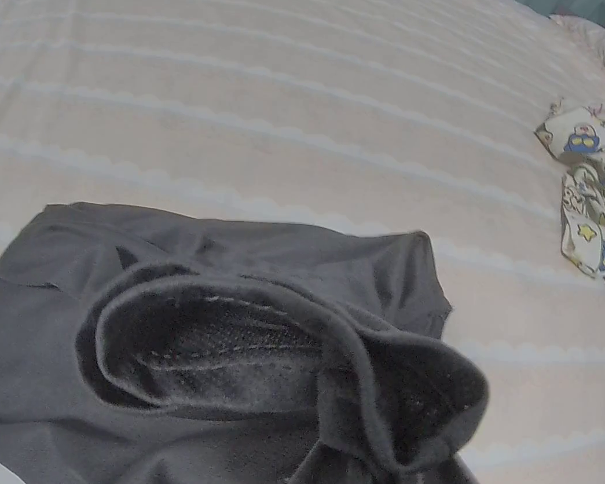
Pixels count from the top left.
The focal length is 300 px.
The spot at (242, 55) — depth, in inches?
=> around 12.1 in
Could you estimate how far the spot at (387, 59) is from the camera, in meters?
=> around 0.337 m
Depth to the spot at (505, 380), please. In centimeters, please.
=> around 17.4 cm
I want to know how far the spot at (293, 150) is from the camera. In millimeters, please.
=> around 250 mm
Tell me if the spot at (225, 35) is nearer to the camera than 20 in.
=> yes
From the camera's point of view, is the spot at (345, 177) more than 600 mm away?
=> no
